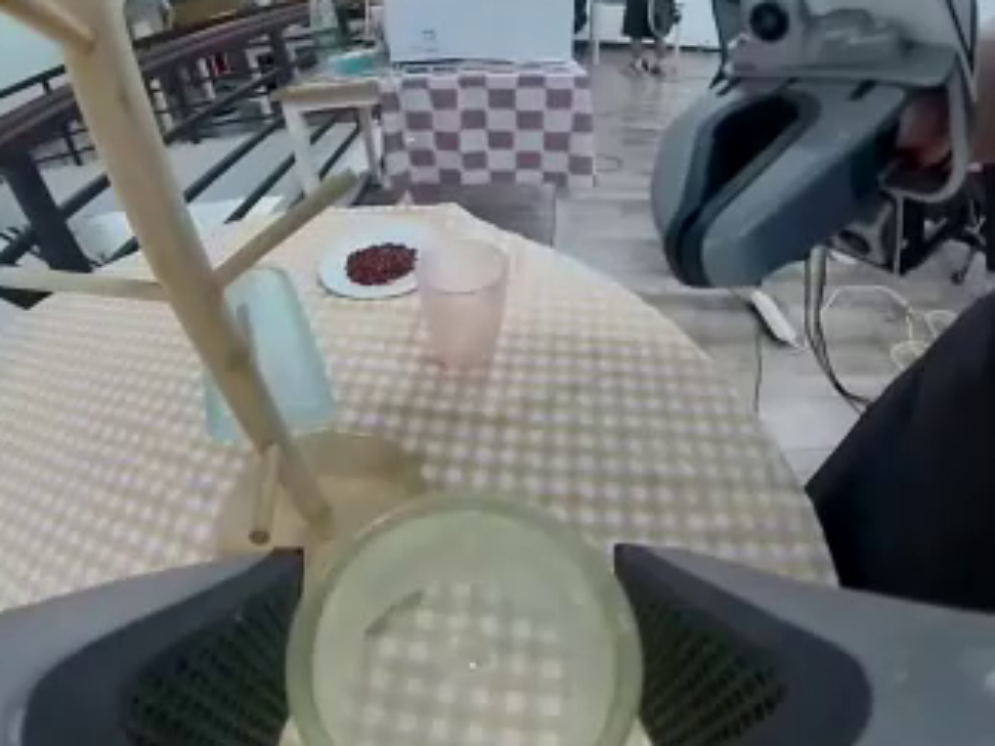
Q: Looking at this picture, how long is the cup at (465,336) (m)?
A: Looks like 0.114 metres.
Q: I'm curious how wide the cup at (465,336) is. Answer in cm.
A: 6.6 centimetres or so.
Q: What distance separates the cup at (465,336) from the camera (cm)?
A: The camera is 38.6 centimetres from the cup at (465,336).
